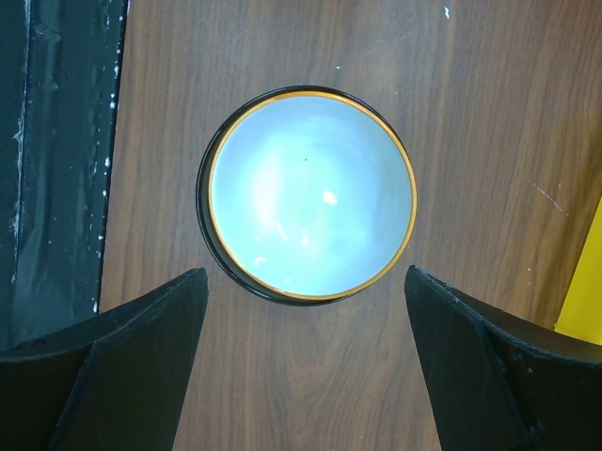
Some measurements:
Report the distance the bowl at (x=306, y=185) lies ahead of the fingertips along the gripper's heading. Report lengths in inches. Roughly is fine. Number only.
3
